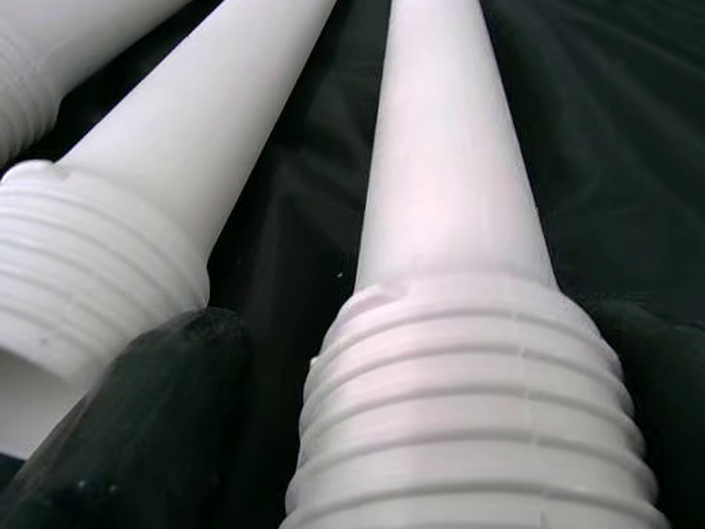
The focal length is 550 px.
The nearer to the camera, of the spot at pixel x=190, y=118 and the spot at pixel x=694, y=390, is the spot at pixel x=694, y=390.
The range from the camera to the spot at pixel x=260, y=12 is sixteen centimetres.
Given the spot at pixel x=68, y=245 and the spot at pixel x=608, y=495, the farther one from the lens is the spot at pixel x=68, y=245.
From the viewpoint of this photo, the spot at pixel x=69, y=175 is nine centimetres away.
